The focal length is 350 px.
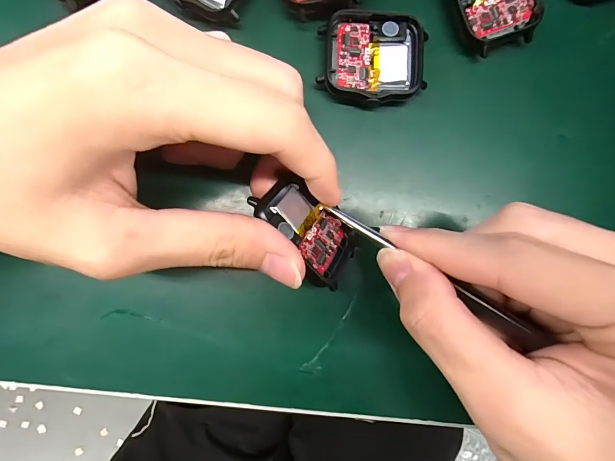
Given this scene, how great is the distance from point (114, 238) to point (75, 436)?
3.299 ft

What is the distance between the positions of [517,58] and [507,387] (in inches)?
5.98

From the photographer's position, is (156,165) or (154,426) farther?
(154,426)

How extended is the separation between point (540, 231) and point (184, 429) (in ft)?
1.045

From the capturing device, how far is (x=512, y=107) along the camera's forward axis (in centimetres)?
17.0

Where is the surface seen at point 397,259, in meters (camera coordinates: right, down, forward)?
(0.035, 0.011, 0.138)

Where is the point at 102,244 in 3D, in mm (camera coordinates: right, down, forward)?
(-62, 4, 106)

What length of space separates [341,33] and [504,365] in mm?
146

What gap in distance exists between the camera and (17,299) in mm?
153

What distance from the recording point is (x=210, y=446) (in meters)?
0.302

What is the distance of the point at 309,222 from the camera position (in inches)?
5.77

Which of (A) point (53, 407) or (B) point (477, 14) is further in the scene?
(A) point (53, 407)

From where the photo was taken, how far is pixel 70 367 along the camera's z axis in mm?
158

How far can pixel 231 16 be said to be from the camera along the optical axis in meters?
0.154

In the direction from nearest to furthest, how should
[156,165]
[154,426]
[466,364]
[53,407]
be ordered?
1. [466,364]
2. [156,165]
3. [154,426]
4. [53,407]

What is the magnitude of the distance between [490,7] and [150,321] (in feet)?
0.688

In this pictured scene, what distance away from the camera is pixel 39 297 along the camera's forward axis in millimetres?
154

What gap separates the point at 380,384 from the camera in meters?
0.160

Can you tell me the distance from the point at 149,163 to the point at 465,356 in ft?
0.446

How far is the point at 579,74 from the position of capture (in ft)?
0.569

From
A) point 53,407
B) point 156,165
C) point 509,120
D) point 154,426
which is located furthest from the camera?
point 53,407

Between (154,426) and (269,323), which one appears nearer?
(269,323)

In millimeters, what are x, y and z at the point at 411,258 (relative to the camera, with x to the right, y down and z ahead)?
(40, 11, 134)
